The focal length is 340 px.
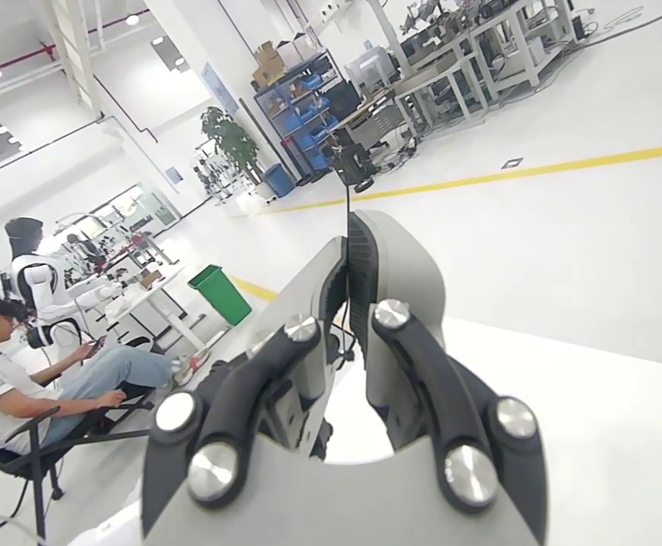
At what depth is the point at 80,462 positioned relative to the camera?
247.1 cm

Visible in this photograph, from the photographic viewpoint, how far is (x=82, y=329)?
8.029 ft

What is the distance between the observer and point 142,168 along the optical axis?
6067mm

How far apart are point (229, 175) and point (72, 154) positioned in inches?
97.58

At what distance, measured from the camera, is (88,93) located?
5.482 metres

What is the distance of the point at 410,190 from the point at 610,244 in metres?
1.776

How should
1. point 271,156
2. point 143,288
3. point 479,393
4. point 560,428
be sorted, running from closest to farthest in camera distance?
point 479,393
point 560,428
point 143,288
point 271,156

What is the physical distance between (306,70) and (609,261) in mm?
4378

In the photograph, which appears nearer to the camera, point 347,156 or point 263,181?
point 347,156

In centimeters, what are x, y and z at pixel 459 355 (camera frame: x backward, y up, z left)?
(-51.9, -12.0, -19.6)

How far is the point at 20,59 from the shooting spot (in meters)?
5.164

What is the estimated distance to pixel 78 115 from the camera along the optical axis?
18.651 ft

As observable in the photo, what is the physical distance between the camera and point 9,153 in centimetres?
524.2

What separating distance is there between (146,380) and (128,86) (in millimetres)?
5770

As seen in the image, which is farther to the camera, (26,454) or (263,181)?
(263,181)

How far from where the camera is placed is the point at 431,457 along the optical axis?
0.216 ft

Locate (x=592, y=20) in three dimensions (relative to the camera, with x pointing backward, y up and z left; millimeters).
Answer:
(-3387, 2862, -2973)
